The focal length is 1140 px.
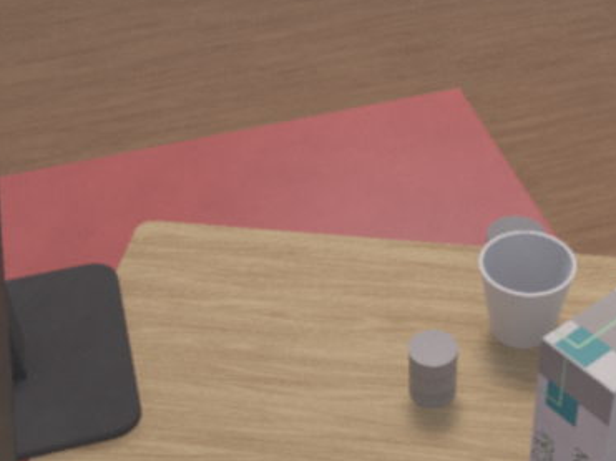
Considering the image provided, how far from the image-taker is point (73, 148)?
282.3cm

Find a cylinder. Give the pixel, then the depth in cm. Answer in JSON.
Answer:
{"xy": [432, 368], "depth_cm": 92.5}

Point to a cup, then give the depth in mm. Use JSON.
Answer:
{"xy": [525, 274], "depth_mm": 1025}

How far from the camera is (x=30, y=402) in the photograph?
981 millimetres

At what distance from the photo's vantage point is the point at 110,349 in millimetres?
1022

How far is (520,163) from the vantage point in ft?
8.766

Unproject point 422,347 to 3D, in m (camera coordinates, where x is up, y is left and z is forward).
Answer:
(-0.097, -0.095, 0.939)

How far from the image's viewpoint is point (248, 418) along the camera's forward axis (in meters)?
0.963

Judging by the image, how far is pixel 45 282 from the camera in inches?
43.11

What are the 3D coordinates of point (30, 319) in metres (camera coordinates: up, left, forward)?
(-0.081, 0.252, 1.058)

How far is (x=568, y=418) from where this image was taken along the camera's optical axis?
2.091ft

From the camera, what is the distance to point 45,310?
3.496ft
